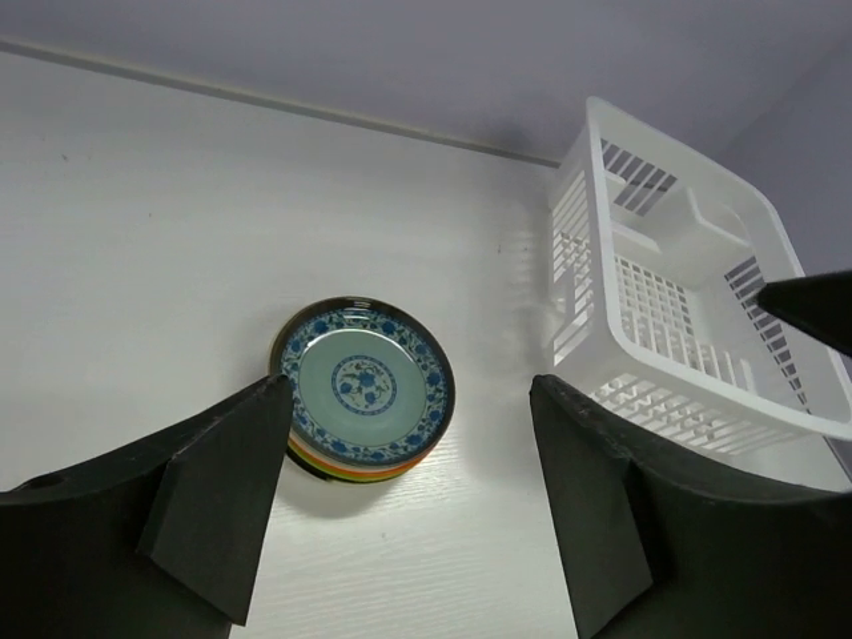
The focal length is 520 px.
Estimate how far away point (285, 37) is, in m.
0.590
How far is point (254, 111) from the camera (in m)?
0.605
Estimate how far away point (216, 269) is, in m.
0.470
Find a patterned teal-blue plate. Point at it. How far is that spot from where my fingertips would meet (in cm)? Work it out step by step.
Where the fingertips would meet: at (409, 383), depth ≈ 14.9 cm
Patterned teal-blue plate: at (368, 372), depth ≈ 43.1 cm
Ahead = object depth - fingertip depth = 43.1 - 14.9 = 28.2 cm
Right of the fingertips ≈ -4.5 cm
Down from the fingertips ≈ 2.1 cm
Distance = sqrt(ahead^2 + right^2 + down^2) = sqrt(28.2^2 + (-4.5)^2 + 2.1^2) = 28.6 cm
